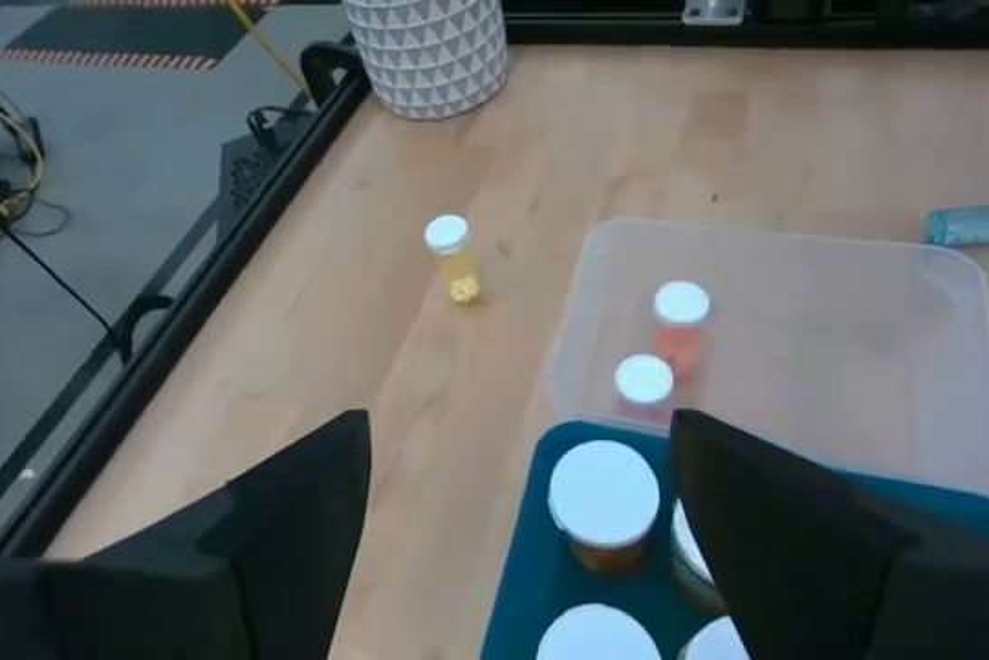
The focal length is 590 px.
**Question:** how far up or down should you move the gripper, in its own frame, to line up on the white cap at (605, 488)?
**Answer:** down: 8.8 cm

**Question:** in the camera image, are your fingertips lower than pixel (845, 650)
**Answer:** no

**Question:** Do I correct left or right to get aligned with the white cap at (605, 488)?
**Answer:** right

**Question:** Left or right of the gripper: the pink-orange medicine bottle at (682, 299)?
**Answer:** right

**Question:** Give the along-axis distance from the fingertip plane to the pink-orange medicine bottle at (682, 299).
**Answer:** 18.9 cm

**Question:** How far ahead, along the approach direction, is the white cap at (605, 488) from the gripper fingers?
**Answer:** 11.3 cm

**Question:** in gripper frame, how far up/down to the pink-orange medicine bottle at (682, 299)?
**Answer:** down: 2.9 cm

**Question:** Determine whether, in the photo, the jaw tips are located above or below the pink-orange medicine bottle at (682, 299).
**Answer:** below

